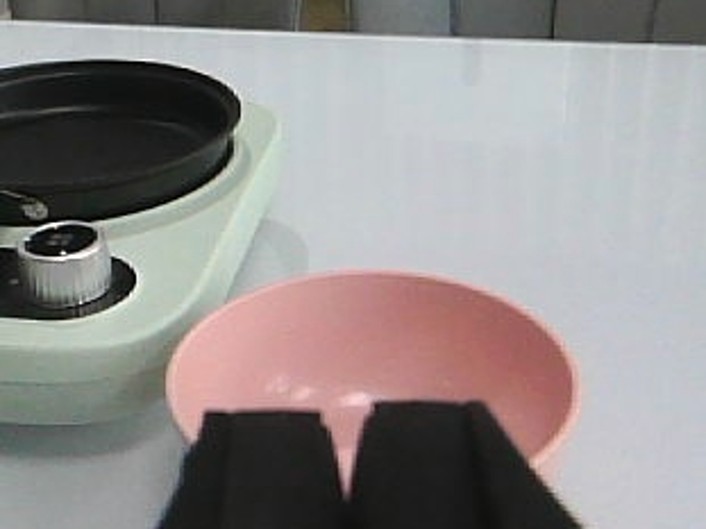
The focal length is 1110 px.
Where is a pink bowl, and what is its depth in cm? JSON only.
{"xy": [330, 343], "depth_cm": 41.4}
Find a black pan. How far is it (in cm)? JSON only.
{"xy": [78, 139], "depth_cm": 55.7}
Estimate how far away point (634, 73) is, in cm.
81.5
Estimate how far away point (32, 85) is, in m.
0.584
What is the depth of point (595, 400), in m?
0.444
